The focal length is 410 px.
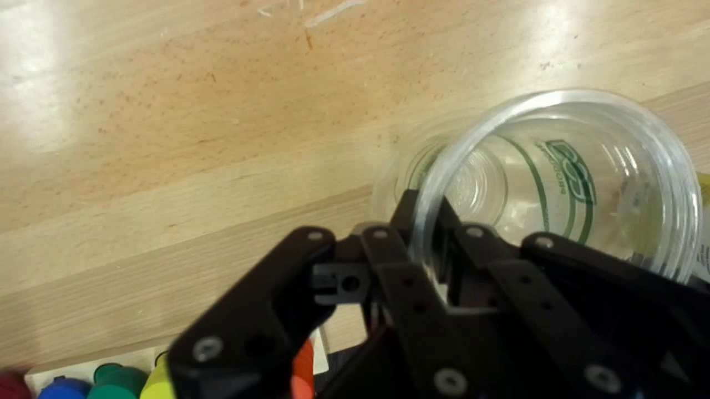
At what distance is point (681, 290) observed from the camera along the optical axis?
99 mm

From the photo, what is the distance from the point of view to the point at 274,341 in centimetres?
8.2

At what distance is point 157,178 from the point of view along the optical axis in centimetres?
28.1

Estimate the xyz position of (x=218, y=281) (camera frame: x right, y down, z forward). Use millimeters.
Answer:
(-103, 60, 304)

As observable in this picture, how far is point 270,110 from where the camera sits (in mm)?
277

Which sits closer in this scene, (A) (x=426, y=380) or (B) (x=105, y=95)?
(A) (x=426, y=380)

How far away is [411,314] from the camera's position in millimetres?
84

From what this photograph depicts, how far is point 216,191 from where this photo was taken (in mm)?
287

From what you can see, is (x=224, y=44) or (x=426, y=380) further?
(x=224, y=44)

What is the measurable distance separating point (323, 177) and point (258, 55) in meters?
0.092

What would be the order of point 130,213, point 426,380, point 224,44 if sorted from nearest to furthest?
point 426,380 < point 224,44 < point 130,213

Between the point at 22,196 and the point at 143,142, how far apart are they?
0.295ft

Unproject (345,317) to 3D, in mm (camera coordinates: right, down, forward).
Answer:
(-9, 92, 322)

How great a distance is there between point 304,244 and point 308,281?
1.2cm

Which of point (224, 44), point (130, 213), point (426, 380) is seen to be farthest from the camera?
point (130, 213)

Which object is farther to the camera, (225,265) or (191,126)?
(225,265)

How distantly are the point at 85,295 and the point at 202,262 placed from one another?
8.7 centimetres

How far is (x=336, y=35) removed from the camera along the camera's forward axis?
0.269 m

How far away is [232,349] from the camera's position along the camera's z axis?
7.9 centimetres

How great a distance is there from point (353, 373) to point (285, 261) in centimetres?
4.1

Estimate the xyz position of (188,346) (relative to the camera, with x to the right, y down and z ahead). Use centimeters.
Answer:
(-3.3, 2.8, 7.9)

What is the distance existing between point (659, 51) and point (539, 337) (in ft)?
1.031

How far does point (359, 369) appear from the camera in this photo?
77 millimetres
